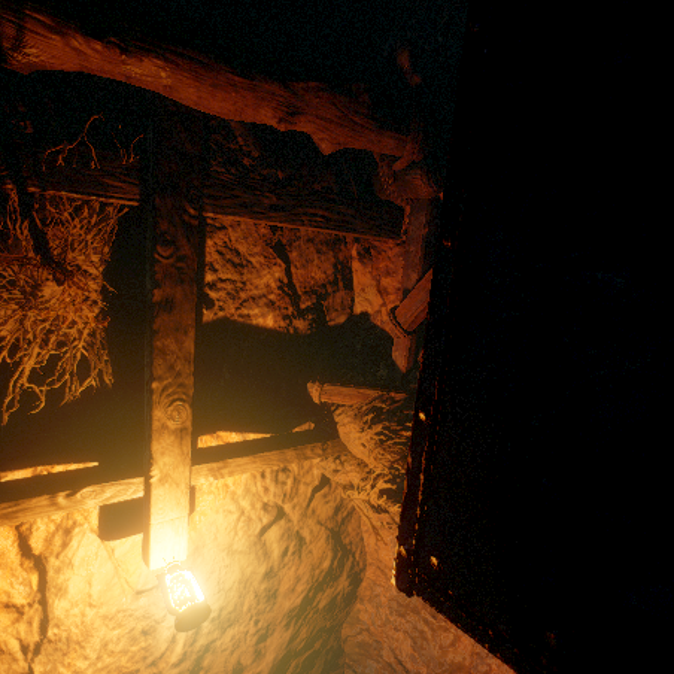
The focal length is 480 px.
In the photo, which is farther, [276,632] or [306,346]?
[276,632]

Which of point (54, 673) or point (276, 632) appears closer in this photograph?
point (54, 673)

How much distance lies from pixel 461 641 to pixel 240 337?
3.59m

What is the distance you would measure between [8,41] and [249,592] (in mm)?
4397

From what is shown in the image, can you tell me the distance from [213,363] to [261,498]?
1.39 meters

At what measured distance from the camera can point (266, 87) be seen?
2723 mm

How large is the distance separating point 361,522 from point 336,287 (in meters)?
2.65

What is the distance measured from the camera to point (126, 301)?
3.20 m

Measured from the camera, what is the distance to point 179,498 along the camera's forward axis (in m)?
3.21

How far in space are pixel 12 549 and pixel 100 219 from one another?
7.44 feet

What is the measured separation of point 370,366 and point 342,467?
96 centimetres

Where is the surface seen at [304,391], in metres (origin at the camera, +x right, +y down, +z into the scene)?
(-0.31, 0.52, 4.39)

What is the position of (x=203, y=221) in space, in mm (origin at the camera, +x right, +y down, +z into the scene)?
(-981, -832, 3492)

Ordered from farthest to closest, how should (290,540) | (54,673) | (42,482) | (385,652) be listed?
1. (385,652)
2. (290,540)
3. (54,673)
4. (42,482)

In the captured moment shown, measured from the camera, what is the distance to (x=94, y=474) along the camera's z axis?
3003mm

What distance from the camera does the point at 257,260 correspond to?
379 centimetres

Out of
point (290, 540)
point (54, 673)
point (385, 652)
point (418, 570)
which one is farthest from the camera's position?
point (385, 652)

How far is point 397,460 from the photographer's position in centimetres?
364

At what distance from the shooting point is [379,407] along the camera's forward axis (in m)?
4.11

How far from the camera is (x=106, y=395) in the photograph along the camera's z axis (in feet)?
10.1

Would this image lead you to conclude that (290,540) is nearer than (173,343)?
No

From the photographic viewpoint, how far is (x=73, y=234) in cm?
282

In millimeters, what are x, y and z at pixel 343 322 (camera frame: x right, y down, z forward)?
(52, -121, 4525)
